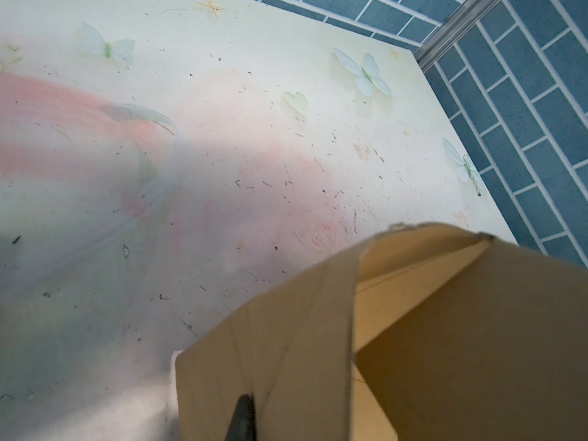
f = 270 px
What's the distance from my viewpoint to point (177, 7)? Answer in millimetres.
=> 294
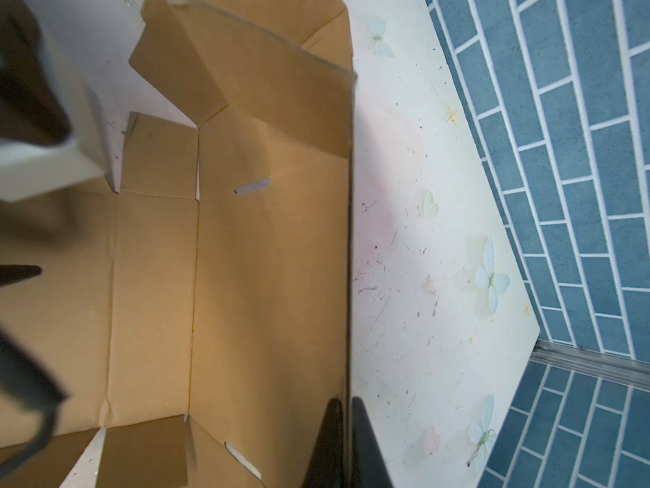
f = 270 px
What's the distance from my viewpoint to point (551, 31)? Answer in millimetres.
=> 311
